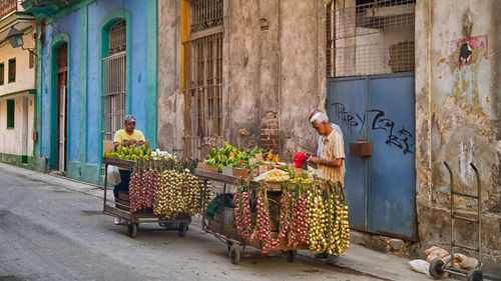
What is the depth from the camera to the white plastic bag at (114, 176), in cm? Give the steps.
Edge pixels: (113, 165), (114, 185)
Actual size across the line of sight ≈ 31.2 cm
Size in pixels = √((114 - 113)² + (185 - 165)²) = 20 px
Focal length ≈ 600 px
Distance from the camera = focal length × actual size / size in pixels = 600 × 31.2 / 20 = 936.0 cm
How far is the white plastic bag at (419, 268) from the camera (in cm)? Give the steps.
Edge pixels: (408, 262), (429, 268)
Actual size across the line of sight ≈ 25.3 cm
Size in pixels = √((429 - 408)² + (268 - 262)²) = 22 px
Distance from the camera = focal length × actual size / size in pixels = 600 × 25.3 / 22 = 690.0 cm
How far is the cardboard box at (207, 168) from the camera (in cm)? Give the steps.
Edge pixels: (197, 165), (218, 170)
Actual size across the line of sight ≈ 29.0 cm
Size in pixels = √((218 - 197)² + (170 - 165)²) = 22 px
Distance from the camera = focal length × actual size / size in pixels = 600 × 29.0 / 22 = 790.9 cm
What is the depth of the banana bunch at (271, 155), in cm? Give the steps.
Edge pixels: (265, 158), (280, 158)
Actual size across the line of sight ≈ 19.9 cm
Size in pixels = 280 - 265 = 15 px
Distance from the camera = focal length × actual size / size in pixels = 600 × 19.9 / 15 = 796.0 cm
